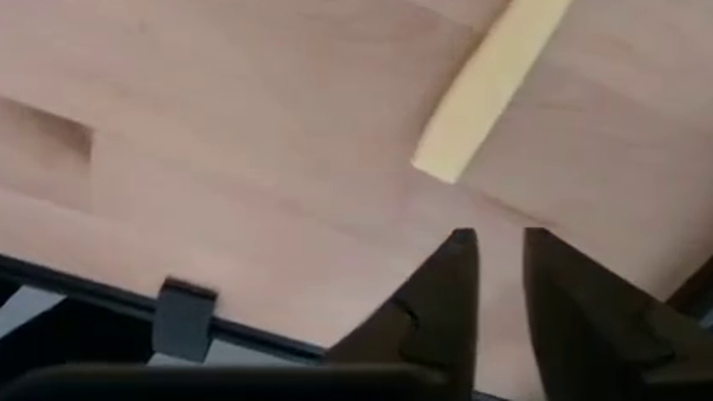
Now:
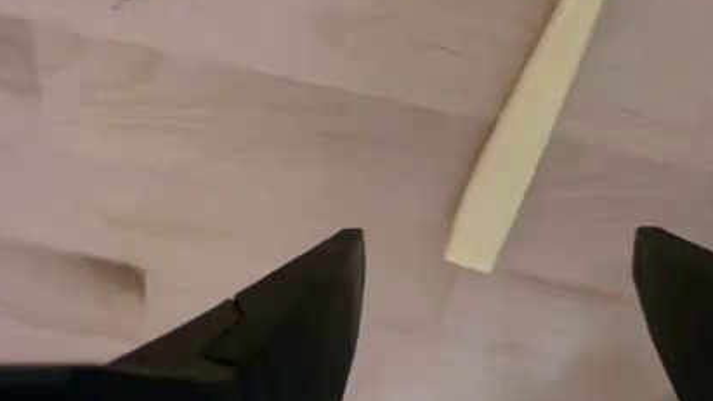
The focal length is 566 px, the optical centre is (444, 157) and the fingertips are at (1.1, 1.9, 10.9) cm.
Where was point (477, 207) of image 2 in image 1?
[453, 116]
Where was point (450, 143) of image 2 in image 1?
[433, 46]
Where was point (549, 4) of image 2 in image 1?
out of view
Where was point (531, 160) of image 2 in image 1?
[514, 78]
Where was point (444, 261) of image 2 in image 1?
[410, 166]
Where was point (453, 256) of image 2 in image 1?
[420, 162]
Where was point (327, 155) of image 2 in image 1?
[307, 39]
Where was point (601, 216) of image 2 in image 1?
[569, 146]
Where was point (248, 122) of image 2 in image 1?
out of view
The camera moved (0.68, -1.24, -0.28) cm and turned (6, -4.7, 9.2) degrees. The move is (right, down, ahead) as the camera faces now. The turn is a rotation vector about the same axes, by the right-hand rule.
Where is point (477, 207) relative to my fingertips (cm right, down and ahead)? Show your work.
Same point in image 1: (453, 116)
Lens distortion: small
Corrected for the turn = (453, 116) rotated by (-6, 4.7, -9.2) degrees = (497, 170)
Parallax in y = 170 - 207 = -37 px
Pixels from centre = 170 - 157 = 13 px
Depth = (focal length · move down - pixels from centre · move ahead) / parallax = (566 · (-1.24) - 13 · (-0.28)) / (-37) = (-701.84 - (-3.64)) / (-37) = -698.2 / (-37) = 18.9 cm
Right of the camera = (x - centre x) · depth / focal length = (477 - 444) · 18.9 / 566 = 1.1 cm
Down from the camera = (y - centre y) · depth / focal length = (207 - 157) · 18.9 / 566 = 1.7 cm
From the fingertips = (right, down, depth) - fingertips = (1.1, 1.7, 18.9) - (1.1, 1.9, 10.9) = (0.0, -0.2, 8.0) cm
Between the fingers? no
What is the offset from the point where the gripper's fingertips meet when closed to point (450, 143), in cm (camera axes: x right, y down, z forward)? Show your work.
Same point in image 1: (433, 46)
Lens distortion: small
Corrected for the turn = (433, 46) rotated by (-6, 4.7, -9.2) degrees = (466, 106)
Parallax in y = 106 - 143 = -37 px
Pixels from centre = 106 - 157 = -51 px
Depth = (focal length · move down - pixels from centre · move ahead) / parallax = (566 · (-1.24) - (-51) · (-0.28)) / (-37) = (-701.84 - 14.28) / (-37) = -716.12 / (-37) = 19.4 cm
Right of the camera = (x - centre x) · depth / focal length = (450 - 444) · 19.4 / 566 = 0.2 cm
Down from the camera = (y - centre y) · depth / focal length = (143 - 157) · 19.4 / 566 = -0.5 cm
From the fingertips = (right, down, depth) - fingertips = (0.2, -0.5, 19.4) - (1.1, 1.9, 10.9) = (-0.9, -2.4, 8.5) cm
Between the fingers? no
